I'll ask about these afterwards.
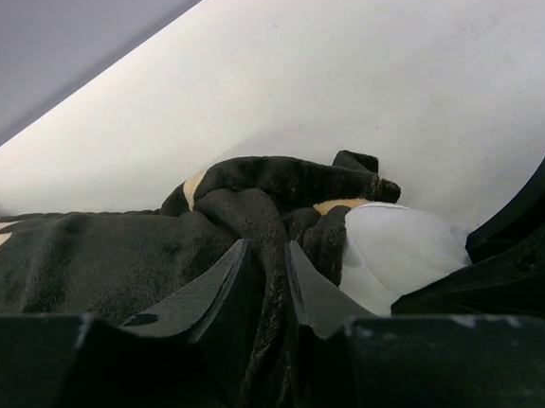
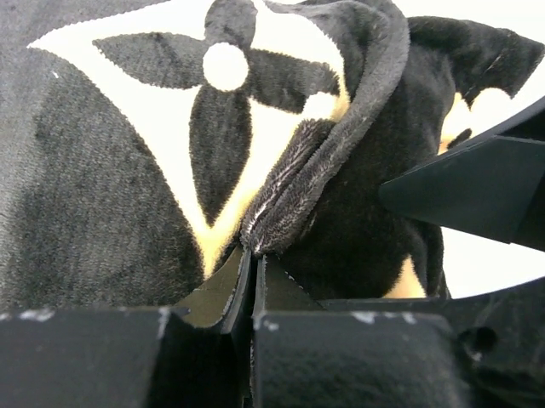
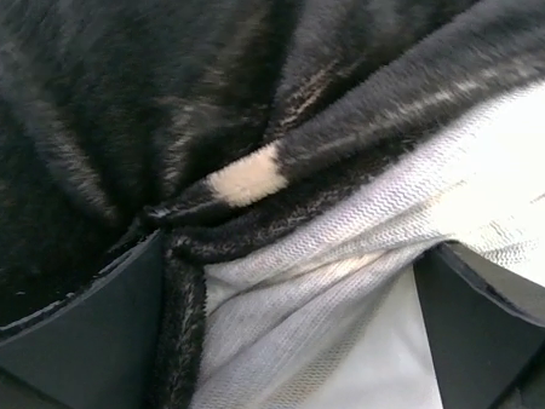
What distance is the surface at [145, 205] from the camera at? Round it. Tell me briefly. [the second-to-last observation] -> The surface at [145, 205] sits about 13cm away.
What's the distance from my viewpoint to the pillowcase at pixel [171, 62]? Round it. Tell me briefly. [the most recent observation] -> Somewhere near 12cm.
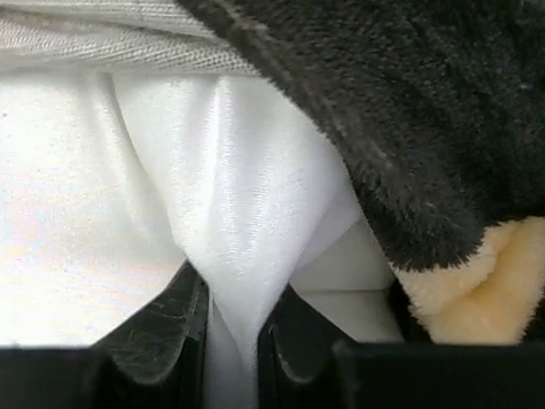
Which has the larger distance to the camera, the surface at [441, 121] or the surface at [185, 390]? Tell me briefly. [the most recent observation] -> It's the surface at [441, 121].
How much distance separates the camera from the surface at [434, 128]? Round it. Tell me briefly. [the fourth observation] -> I'd say 13cm.
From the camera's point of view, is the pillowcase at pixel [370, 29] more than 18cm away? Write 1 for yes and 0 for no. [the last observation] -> 0
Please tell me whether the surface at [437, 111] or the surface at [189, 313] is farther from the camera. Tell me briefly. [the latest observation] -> The surface at [437, 111] lies farther out.
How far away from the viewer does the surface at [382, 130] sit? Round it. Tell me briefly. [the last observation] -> About 12cm from the camera.
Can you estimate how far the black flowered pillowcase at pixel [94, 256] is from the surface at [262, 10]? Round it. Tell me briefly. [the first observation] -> Roughly 35cm in a straight line.
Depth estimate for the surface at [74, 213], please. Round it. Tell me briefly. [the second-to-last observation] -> Depth: 12cm.
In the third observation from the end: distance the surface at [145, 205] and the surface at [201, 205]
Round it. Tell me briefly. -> Estimated: 2cm.
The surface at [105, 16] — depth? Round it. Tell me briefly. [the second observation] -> About 15cm.
